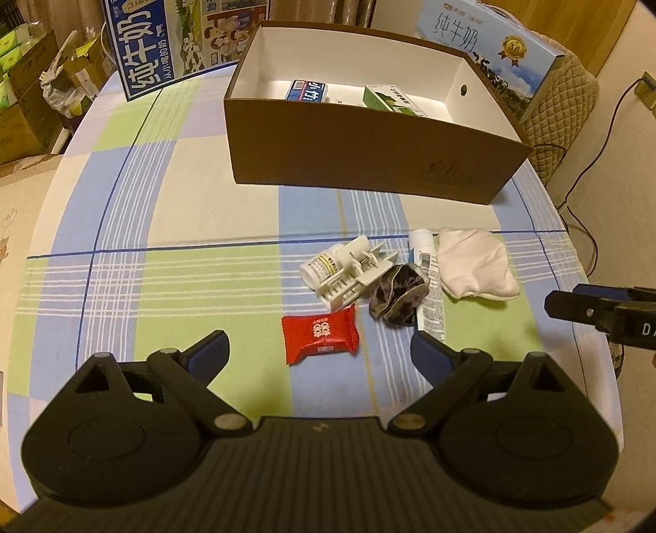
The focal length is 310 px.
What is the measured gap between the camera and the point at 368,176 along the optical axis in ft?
1.107

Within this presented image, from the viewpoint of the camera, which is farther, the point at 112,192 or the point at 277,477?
the point at 112,192

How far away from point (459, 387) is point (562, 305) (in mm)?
147

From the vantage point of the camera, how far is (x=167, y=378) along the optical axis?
2.99 inches

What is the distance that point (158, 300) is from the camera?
0.271 metres

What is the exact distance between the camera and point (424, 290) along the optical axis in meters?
0.254

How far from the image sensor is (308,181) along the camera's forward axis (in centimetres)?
34.6

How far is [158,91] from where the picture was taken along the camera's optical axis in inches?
16.59

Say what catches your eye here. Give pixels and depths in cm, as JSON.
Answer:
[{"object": "worktop", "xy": [164, 229], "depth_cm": 30.6}, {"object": "brown box", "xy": [369, 164], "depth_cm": 32.0}]

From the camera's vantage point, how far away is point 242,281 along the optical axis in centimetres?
29.2

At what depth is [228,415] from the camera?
6.2 centimetres

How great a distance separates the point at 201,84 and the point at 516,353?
24.11 inches

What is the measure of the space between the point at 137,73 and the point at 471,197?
551 mm

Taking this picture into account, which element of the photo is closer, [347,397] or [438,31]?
[347,397]

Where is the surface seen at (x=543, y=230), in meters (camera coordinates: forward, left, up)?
(0.379, -0.345, 0.045)

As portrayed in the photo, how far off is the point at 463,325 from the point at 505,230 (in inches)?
6.60

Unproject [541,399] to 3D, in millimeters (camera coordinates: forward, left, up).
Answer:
(56, -56, -35)

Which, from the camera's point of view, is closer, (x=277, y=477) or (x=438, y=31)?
(x=277, y=477)
